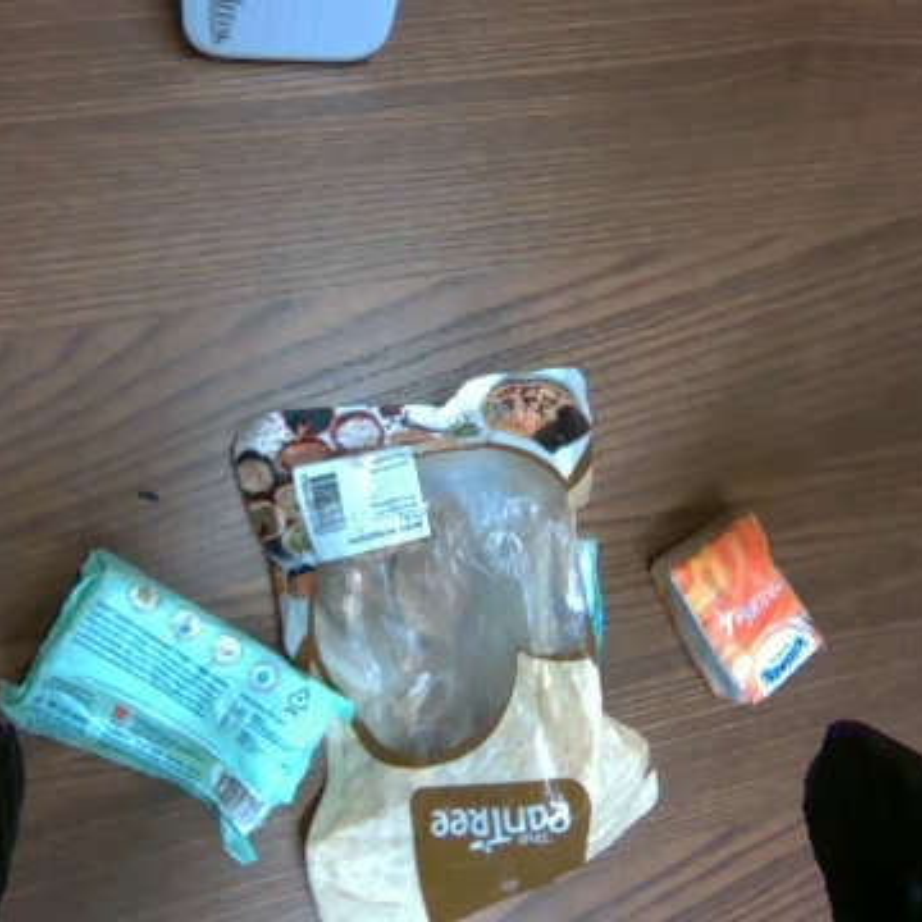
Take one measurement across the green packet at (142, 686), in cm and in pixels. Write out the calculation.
Actual size ≈ 11.8 cm
Opposite edges: (52, 631), (298, 783)
Size in pixels = √((298 − 52)² + (783 − 631)²) = 289 px
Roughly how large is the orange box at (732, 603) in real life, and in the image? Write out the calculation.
Actual size ≈ 7.7 cm
Opposite edges: (696, 536), (777, 685)
Size in pixels = √((777 − 696)² + (685 − 536)²) = 170 px
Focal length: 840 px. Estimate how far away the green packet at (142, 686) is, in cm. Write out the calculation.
Depth = focal length × actual size ÷ size in pixels = 840 × 11.8 ÷ 289 = 34.3 cm
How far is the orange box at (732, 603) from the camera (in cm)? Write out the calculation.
Depth = focal length × actual size ÷ size in pixels = 840 × 7.7 ÷ 170 = 38.0 cm
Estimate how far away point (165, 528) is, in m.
0.350
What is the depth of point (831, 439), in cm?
42.9
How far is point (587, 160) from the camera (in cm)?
40.8
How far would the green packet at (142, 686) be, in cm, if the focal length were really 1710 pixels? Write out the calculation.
Depth = focal length × actual size ÷ size in pixels = 1710 × 11.8 ÷ 289 = 69.8 cm
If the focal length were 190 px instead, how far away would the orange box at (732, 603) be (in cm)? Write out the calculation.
Depth = focal length × actual size ÷ size in pixels = 190 × 7.7 ÷ 170 = 8.6 cm
